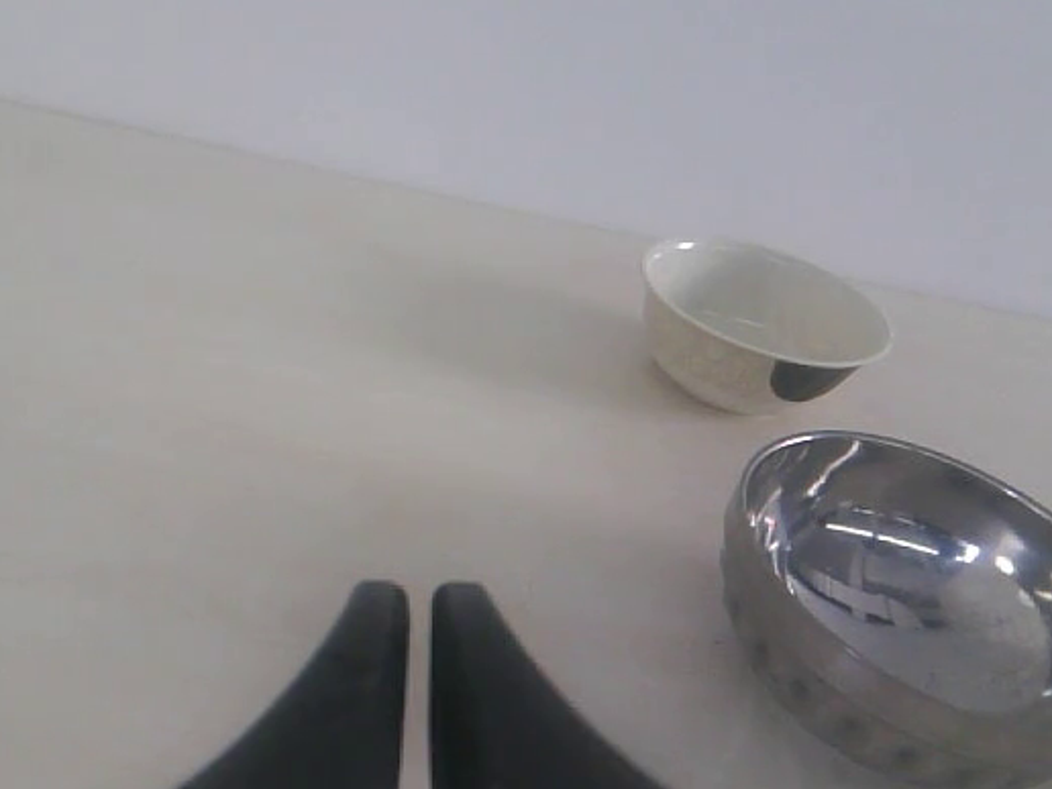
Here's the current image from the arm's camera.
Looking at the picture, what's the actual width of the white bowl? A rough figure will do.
around 12 centimetres
